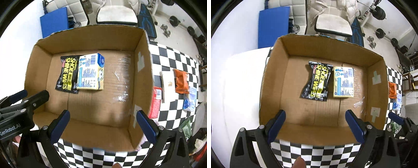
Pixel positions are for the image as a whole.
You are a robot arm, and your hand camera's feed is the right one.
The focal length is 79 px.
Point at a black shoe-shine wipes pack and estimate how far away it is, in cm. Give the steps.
Position in the image: (316, 81)
Opposite edges: (313, 99), (320, 62)
Size in pixels = sqrt((320 - 313)^2 + (99 - 62)^2) = 38 px
True size: about 12.5 cm
Depth = focal length * true size / size in pixels = 79 * 12.5 / 38 = 26.0 cm
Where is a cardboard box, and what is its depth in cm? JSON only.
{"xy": [273, 80], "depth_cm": 20.2}
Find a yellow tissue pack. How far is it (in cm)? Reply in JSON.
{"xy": [343, 82], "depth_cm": 23.4}
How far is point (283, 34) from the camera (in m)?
0.552
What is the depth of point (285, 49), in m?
0.233
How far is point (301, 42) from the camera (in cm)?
21.1
